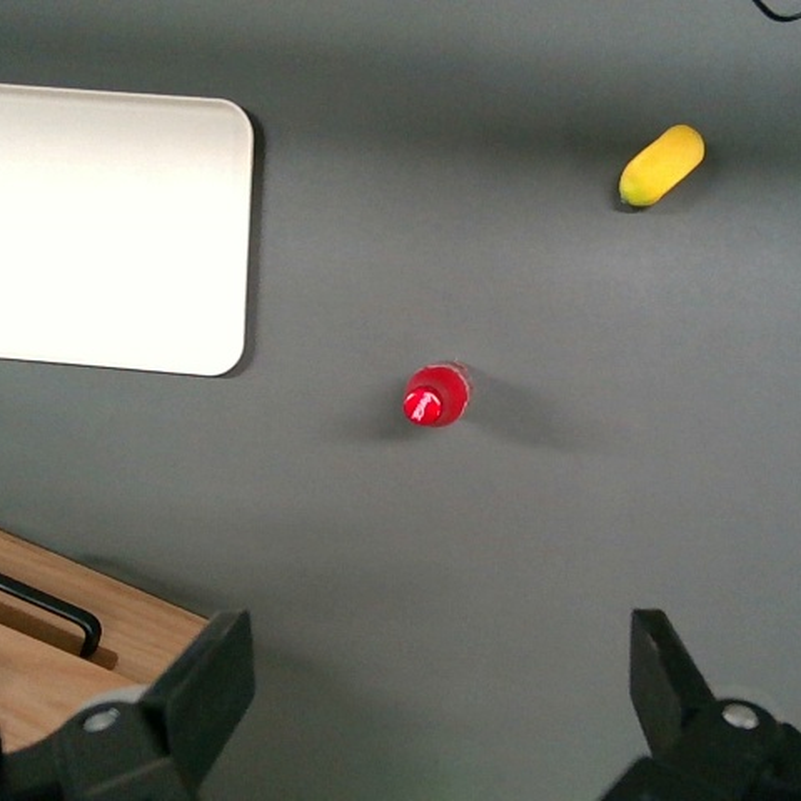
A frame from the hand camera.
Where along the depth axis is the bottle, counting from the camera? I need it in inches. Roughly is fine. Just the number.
19
